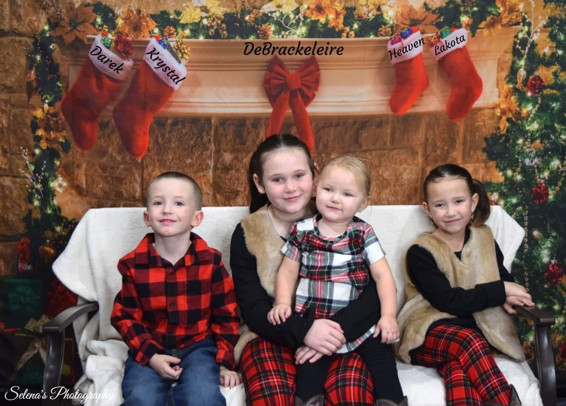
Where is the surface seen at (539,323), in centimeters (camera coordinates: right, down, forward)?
(86, 40, 184)

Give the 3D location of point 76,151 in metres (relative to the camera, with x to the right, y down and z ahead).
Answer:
(-1.04, -0.26, 2.77)

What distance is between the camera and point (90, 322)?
2.16 metres

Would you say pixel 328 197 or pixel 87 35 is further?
pixel 87 35

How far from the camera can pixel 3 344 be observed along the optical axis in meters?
2.78

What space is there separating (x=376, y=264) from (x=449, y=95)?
1267mm

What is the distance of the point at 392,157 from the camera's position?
2.80 meters

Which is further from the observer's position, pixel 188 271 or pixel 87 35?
pixel 87 35

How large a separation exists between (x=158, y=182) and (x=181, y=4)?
1181mm

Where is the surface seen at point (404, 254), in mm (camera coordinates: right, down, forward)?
(496, 209, 2238)

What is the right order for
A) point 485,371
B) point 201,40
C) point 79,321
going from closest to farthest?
point 485,371 → point 79,321 → point 201,40

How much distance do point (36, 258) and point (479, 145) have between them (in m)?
2.35

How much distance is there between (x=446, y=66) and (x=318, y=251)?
139 cm

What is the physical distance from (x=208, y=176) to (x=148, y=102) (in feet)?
1.56

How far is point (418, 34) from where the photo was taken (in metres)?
2.73

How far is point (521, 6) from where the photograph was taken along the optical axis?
108 inches

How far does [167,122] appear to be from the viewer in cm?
276

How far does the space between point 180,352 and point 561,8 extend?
8.08ft

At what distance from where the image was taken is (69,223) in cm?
280

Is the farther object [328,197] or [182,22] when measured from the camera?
[182,22]

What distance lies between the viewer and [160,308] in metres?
1.91

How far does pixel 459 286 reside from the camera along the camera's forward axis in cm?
208

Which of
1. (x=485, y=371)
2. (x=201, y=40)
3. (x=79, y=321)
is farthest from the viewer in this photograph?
(x=201, y=40)
